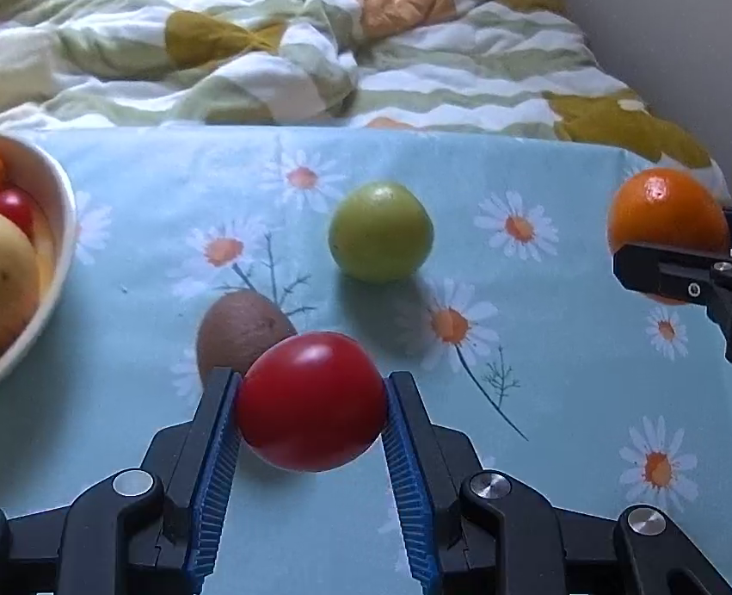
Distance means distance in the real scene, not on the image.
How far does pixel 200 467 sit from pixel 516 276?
0.275m

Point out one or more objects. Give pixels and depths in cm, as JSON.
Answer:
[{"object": "green apple", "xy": [381, 232], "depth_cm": 26.8}, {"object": "light blue daisy tablecloth", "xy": [575, 498], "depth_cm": 25.2}, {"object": "orange", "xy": [666, 208], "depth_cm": 18.3}, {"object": "white bowl", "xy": [55, 274], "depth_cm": 22.5}, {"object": "flowered quilt", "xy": [188, 15], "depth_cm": 64.3}, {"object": "red tomato", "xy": [311, 399], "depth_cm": 10.8}]

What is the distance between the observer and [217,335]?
0.758 feet

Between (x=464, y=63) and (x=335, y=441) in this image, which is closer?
(x=335, y=441)

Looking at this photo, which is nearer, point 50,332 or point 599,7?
point 50,332

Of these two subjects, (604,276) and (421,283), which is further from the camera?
(604,276)

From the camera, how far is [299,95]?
1.912 feet

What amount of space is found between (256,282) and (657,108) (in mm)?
988

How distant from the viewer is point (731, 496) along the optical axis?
263 mm

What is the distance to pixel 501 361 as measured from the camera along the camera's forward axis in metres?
0.290

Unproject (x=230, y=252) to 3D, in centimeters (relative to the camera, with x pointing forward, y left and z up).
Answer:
(29.4, 7.7, 2.5)

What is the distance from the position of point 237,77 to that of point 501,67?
46.9 cm

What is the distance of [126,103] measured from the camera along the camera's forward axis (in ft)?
1.957

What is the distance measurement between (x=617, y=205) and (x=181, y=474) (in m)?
0.194

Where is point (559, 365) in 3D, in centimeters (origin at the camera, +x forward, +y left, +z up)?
(29.5, -11.3, -4.1)

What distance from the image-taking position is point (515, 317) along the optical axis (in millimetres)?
308

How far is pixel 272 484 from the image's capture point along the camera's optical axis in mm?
231

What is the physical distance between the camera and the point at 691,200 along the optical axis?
0.183 metres
